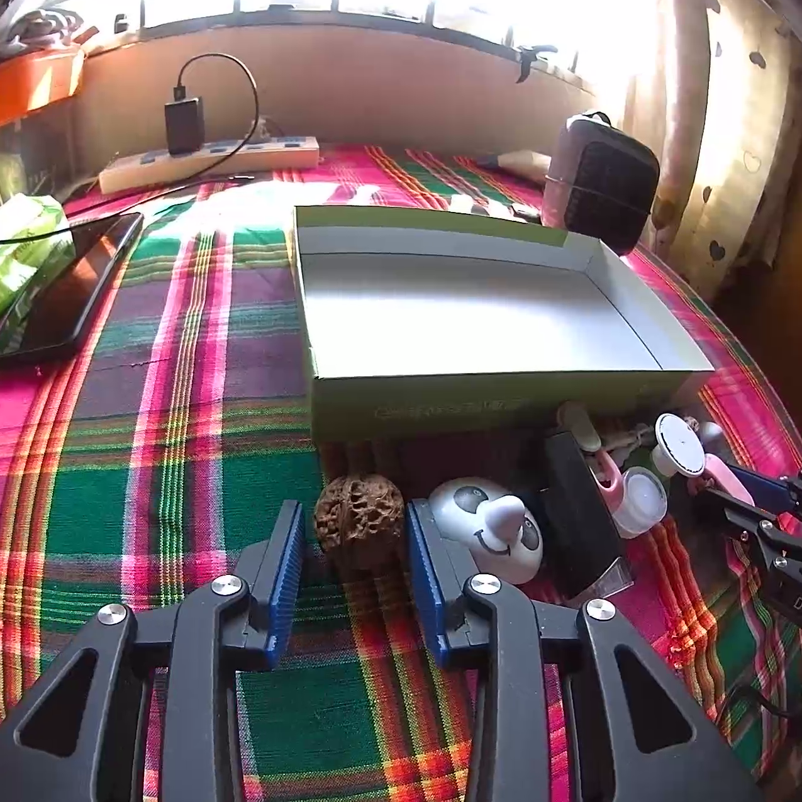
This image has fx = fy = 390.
Carrying the brown walnut-like ball to the black phone means a horizontal move to the left in the frame.
the black phone is the destination; in depth from the camera, the brown walnut-like ball goes farther
Vertical direction of the brown walnut-like ball from the black phone in the frame: down
